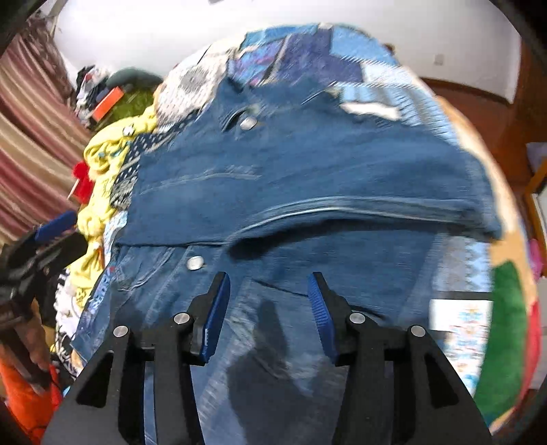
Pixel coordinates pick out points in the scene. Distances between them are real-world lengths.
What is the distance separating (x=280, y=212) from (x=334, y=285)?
7.6 cm

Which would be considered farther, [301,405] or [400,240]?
[400,240]

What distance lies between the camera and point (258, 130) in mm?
268

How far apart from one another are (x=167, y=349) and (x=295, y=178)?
197 millimetres

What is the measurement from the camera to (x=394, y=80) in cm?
31.5

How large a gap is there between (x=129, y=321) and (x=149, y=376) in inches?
2.89

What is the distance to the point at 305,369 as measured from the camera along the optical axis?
114 mm

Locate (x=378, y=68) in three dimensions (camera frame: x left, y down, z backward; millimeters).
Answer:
(-274, -387, -353)

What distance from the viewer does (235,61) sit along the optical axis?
0.484m

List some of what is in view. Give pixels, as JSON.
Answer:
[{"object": "bed", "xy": [454, 112]}, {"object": "patterned bedspread", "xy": [458, 273]}]

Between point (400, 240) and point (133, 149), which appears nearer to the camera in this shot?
point (400, 240)

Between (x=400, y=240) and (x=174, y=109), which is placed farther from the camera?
(x=174, y=109)

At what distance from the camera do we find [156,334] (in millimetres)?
67

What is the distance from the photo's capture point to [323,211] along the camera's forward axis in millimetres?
166

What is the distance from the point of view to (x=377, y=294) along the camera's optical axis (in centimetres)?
14.0

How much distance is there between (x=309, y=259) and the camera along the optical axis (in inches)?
6.89

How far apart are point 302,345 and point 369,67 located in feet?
1.878

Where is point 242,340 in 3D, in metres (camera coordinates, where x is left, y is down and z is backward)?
(0.018, 0.084, -0.140)
